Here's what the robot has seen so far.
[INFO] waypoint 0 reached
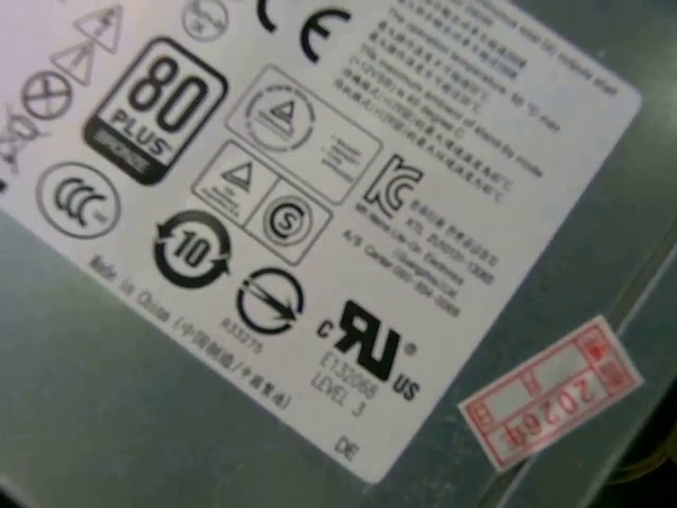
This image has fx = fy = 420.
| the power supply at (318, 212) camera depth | 3.7 cm. |
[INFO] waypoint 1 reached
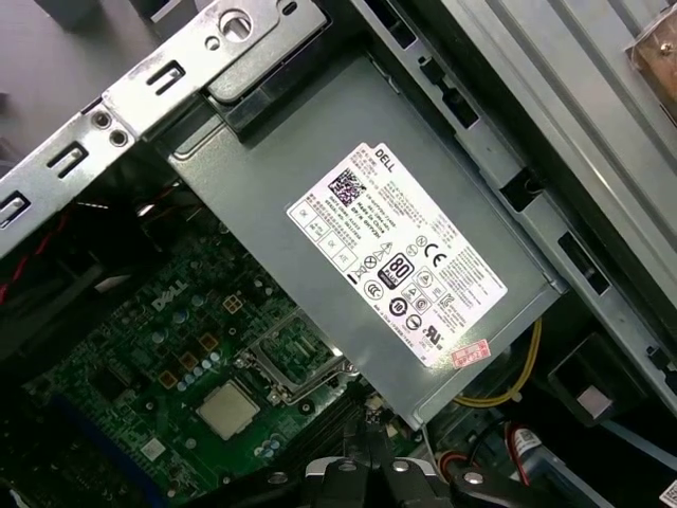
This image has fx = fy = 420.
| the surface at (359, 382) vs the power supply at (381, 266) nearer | The power supply at (381, 266). |
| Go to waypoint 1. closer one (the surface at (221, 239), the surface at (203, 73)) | The surface at (203, 73). |
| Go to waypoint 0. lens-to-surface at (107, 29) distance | 3.8 cm. |
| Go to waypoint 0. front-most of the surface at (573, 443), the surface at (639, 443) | The surface at (573, 443). |
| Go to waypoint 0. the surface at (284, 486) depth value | 3.6 cm. |
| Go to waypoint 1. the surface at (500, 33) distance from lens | 31.5 cm. |
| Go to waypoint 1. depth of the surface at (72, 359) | 27.4 cm. |
